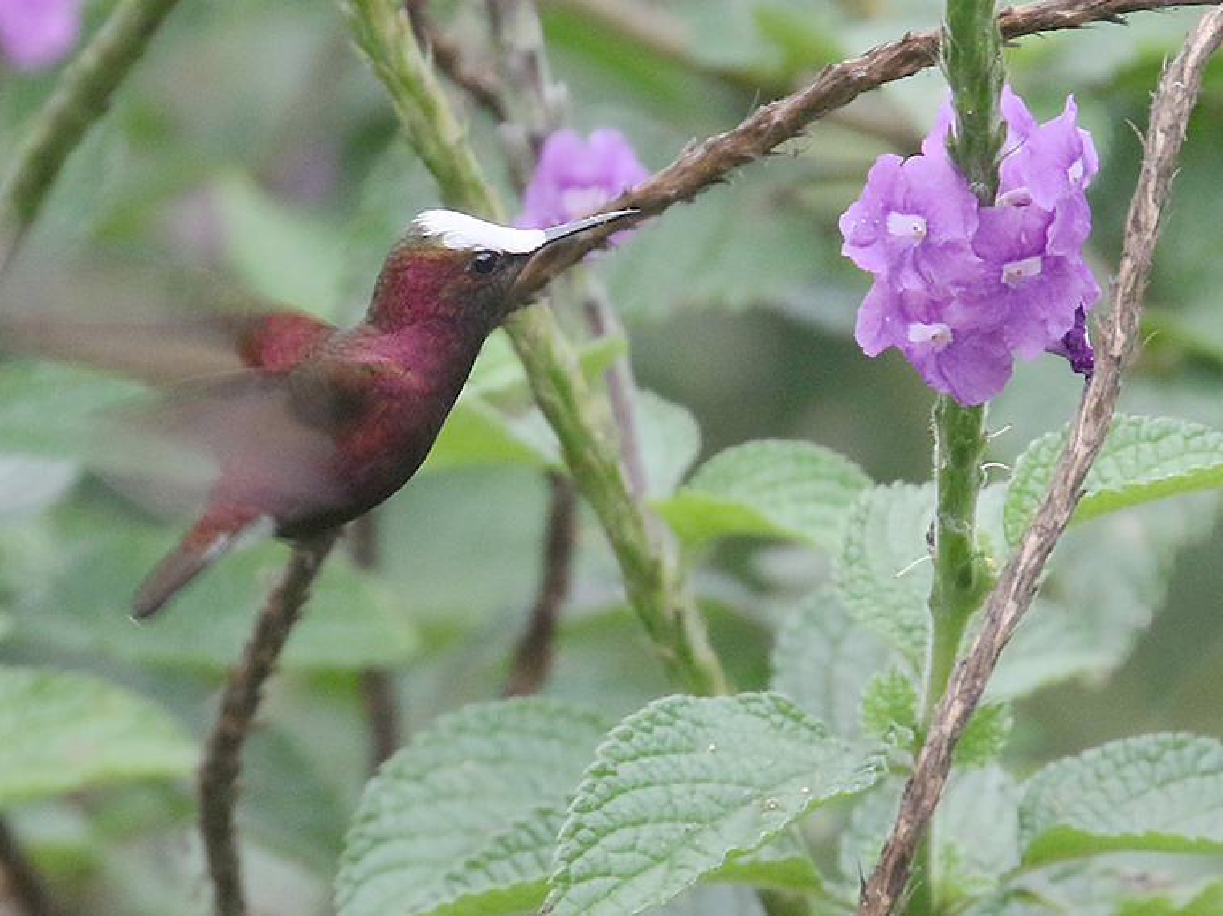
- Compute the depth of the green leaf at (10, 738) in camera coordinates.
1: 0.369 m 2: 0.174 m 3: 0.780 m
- 1
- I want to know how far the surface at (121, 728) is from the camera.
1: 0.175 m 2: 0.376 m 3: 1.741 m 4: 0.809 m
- 2
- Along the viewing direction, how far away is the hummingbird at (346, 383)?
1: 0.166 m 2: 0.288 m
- 2
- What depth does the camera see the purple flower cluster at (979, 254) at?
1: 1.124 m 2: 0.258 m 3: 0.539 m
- 2
